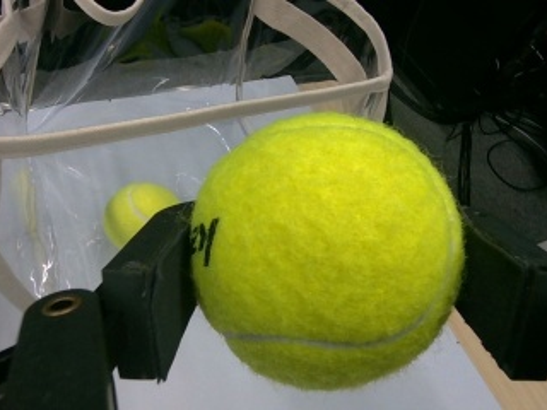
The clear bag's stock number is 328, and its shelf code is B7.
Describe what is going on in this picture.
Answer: A dark gripper is holding a bright yellow-green tennis ball close to the camera. Behind it is a clear plastic bag with cream edging, and another tennis ball can be seen further back. Below is a pale surface, with a dark floor and some black cables at the upper right.
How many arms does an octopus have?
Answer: An octopus has eight arms.
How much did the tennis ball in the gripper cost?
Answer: Can't tell from the photo.
Hey, how wide's the ball at pixel (x=329, y=248)? Reply in plain English.
Answer: I'd estimate 2.3in.
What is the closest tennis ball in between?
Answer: It is in between the two dark jaws of the gripper.
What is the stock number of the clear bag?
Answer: The clear bag's stock number is 328.
